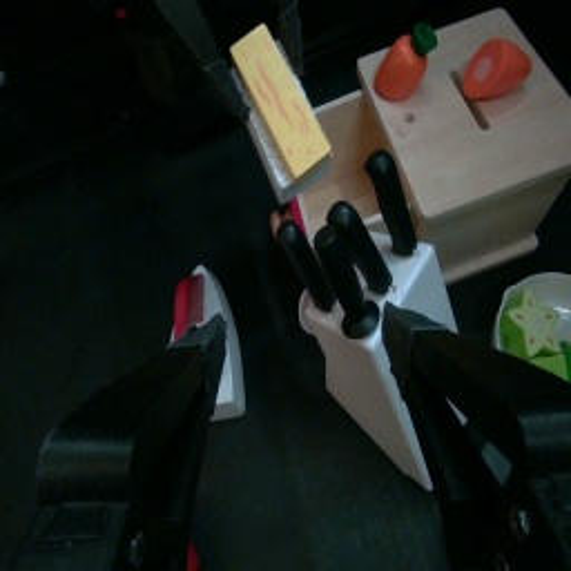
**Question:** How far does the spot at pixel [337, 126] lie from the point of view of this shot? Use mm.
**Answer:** 314 millimetres.

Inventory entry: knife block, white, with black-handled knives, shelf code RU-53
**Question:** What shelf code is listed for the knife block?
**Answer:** The knife block's shelf code is RU-53.

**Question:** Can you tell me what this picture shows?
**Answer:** A robot's gripper reaches over a dark surface holding a white knife block with black handles, a wooden box with a drawer, toy-like food pieces and a bowl, while another gripper holds a yellow block.

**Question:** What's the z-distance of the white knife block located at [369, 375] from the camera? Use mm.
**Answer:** 216 millimetres.

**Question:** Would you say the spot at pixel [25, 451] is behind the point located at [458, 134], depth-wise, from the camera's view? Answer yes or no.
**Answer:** Yes.

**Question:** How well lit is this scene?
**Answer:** Rather dim and dark

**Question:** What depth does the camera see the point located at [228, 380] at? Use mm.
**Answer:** 292 millimetres.

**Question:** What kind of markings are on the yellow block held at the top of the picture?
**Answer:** It has wavy orange-red streaks on its yellow face.

